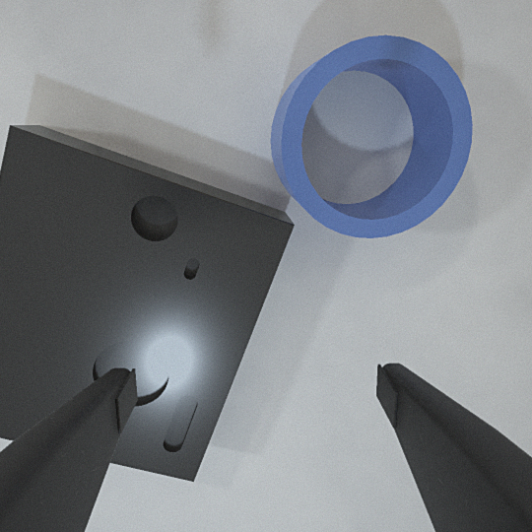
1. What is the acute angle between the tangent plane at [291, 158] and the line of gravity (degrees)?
90
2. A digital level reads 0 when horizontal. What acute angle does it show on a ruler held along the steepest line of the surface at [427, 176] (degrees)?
90
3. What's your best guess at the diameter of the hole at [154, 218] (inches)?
1
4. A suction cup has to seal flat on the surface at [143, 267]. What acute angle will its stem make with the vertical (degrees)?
0
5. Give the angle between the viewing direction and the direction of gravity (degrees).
18
